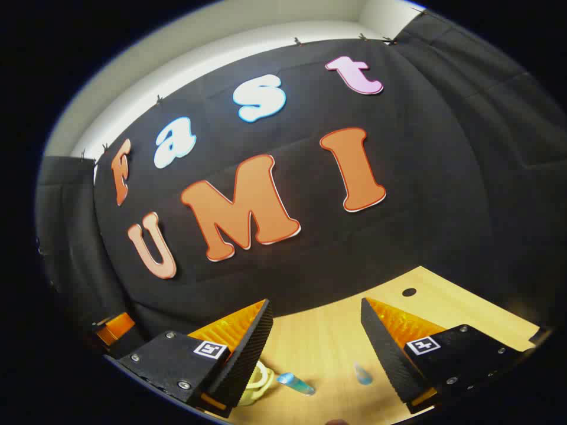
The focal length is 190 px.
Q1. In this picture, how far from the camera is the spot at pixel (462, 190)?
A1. Close to 50.3cm.

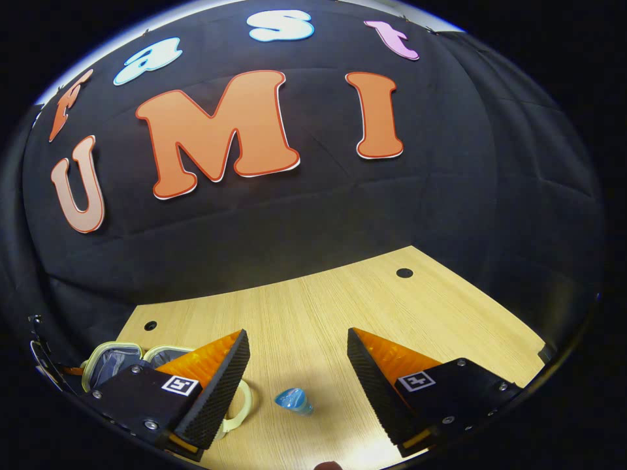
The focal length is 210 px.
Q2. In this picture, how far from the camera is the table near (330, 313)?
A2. Close to 48.1cm.

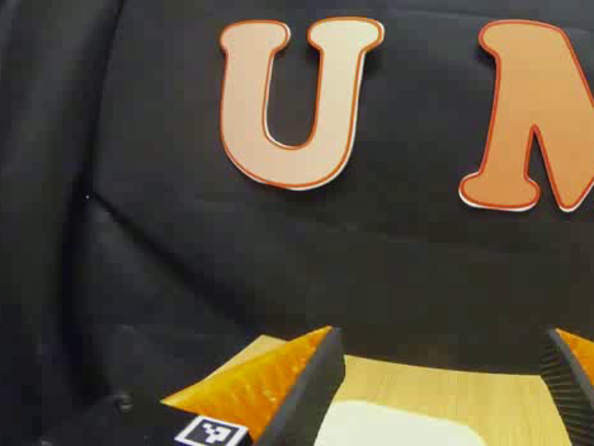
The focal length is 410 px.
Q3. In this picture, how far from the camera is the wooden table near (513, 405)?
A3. Close to 62.5cm.

